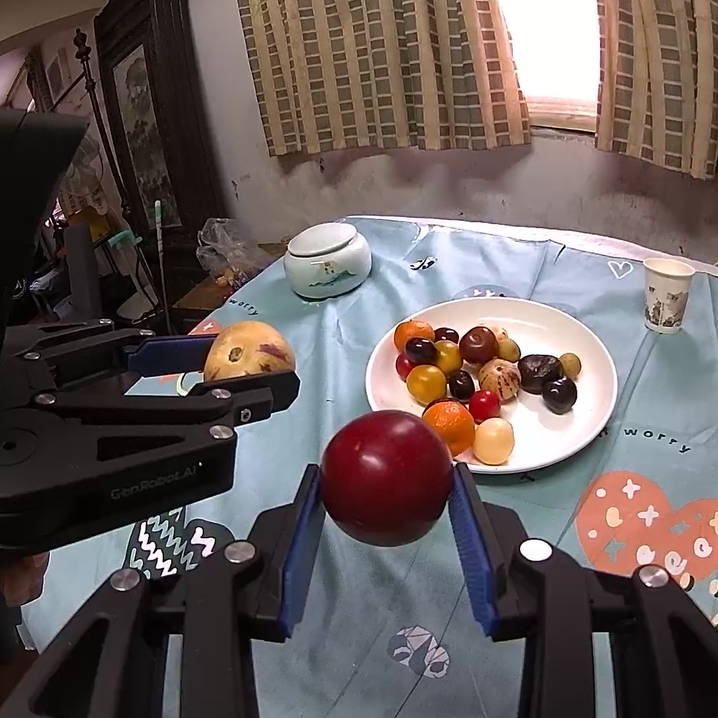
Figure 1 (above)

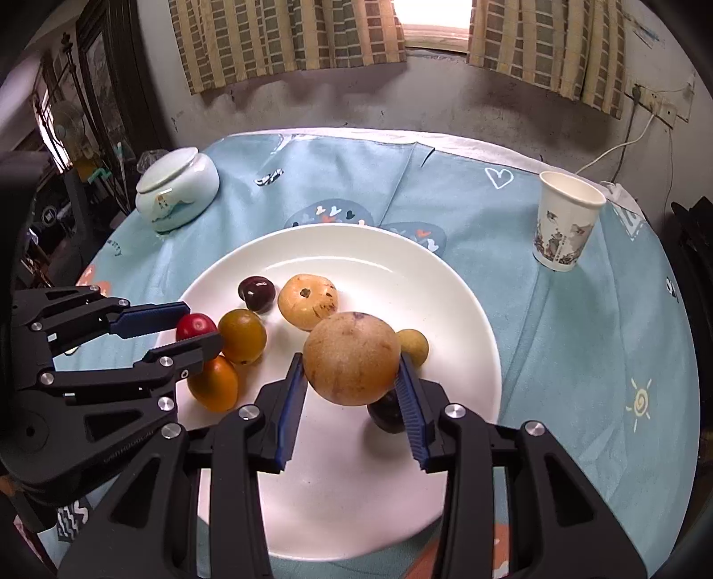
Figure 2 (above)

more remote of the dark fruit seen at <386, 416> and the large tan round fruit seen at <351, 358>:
the dark fruit
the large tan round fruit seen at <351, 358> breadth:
3.8 cm
